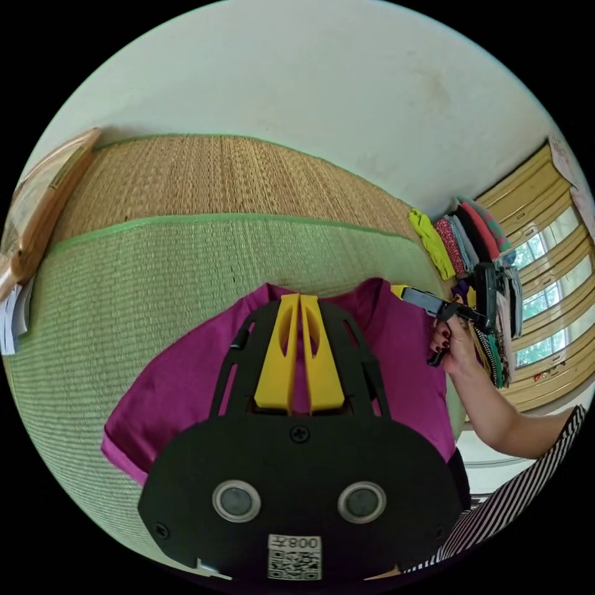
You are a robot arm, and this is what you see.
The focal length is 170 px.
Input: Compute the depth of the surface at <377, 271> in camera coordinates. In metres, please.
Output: The surface at <377, 271> lies at roughly 0.412 m from the camera.
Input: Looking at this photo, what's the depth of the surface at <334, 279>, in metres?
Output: From the viewpoint of this photo, the surface at <334, 279> is 0.331 m away.
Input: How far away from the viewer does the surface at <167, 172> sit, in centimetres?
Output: The distance between the lens and the surface at <167, 172> is 23.5 cm.
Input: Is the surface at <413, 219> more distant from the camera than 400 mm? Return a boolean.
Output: true
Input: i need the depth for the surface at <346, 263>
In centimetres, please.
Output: From where the picture was taken, the surface at <346, 263> is about 36.5 cm away.
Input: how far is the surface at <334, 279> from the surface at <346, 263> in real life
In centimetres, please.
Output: The actual distance between the surface at <346, 263> and the surface at <334, 279> is close to 6.3 cm.
